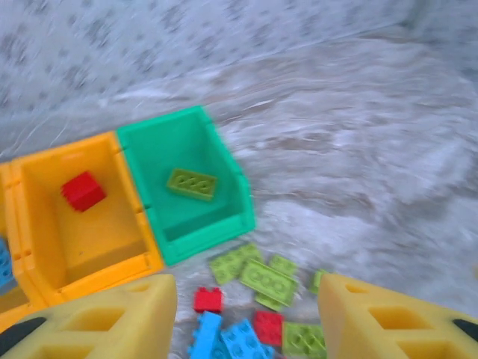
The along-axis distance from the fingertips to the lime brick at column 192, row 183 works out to 305 mm.
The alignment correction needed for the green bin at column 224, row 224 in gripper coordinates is 26 mm left and 132 mm down.
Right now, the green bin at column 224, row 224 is 267 mm from the gripper tips.
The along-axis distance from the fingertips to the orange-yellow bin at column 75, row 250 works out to 221 mm.
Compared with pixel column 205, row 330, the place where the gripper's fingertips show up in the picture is higher.
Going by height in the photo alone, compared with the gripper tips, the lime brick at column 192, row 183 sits higher.
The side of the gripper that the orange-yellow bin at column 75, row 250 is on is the left.
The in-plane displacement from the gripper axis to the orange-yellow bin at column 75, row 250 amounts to 216 mm left and 167 mm down.
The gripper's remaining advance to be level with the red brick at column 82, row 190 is 263 mm.
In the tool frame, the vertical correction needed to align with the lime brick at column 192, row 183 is 113 mm down.
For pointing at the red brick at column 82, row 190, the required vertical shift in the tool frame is down.
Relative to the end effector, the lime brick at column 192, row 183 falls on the left.
